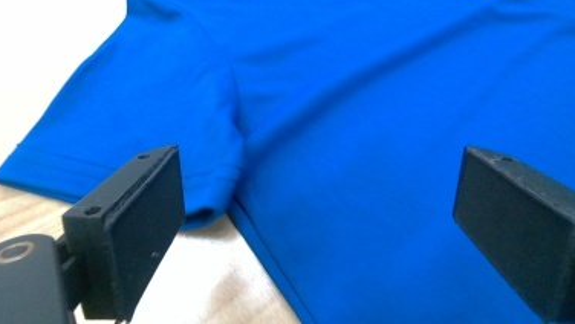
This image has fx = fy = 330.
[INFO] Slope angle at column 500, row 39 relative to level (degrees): 1°
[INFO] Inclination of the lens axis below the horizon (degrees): 63°
